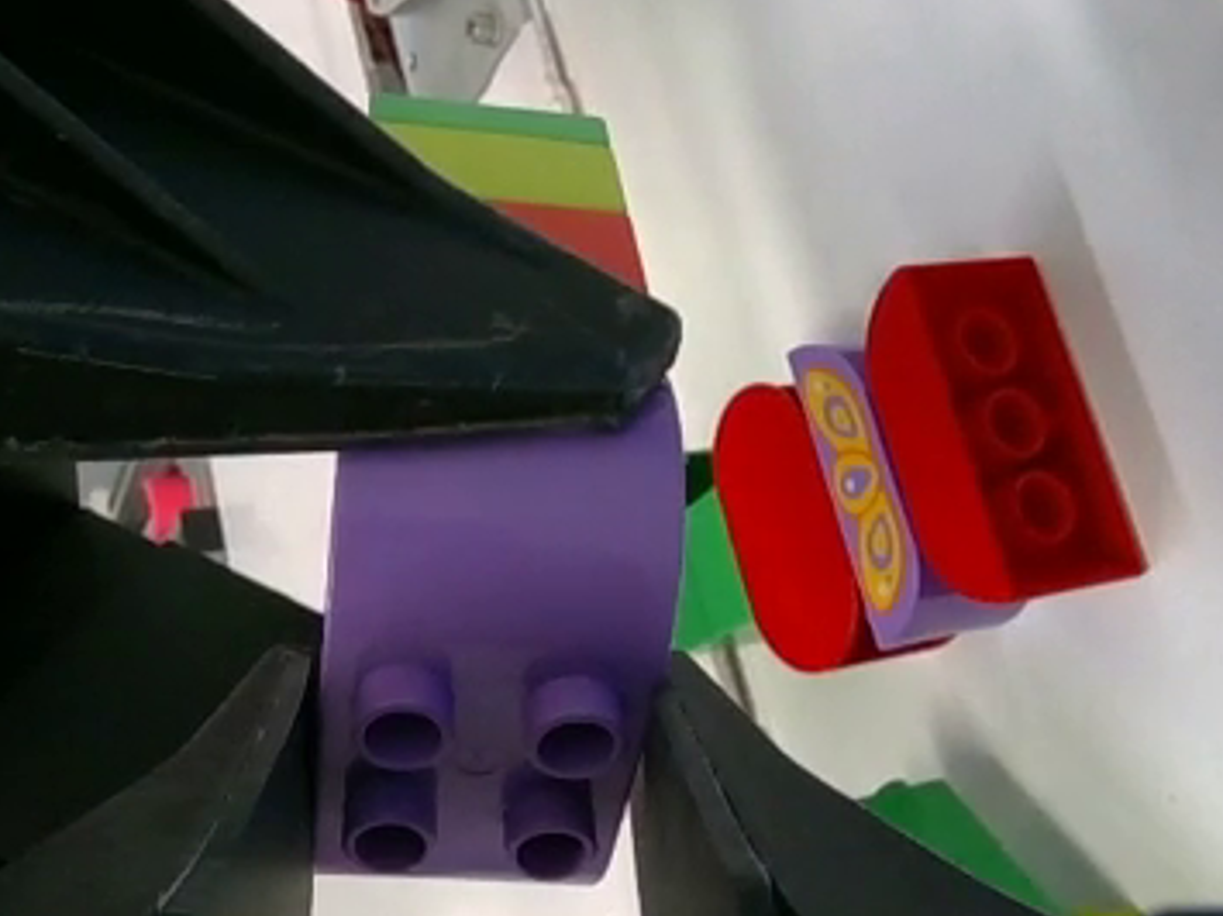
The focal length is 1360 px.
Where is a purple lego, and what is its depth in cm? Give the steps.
Position in the image: (504, 569)
Edge pixels: (327, 624), (671, 638)
Apparent span = sqrt((671 - 327)^2 + (638 - 624)^2) = 344 px
Real span ≈ 3.2 cm
Depth = focal length * real span / apparent span = 1360 * 3.2 / 344 = 12.7 cm
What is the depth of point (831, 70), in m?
0.30
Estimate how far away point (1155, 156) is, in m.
0.23
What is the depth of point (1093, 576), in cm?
23.5
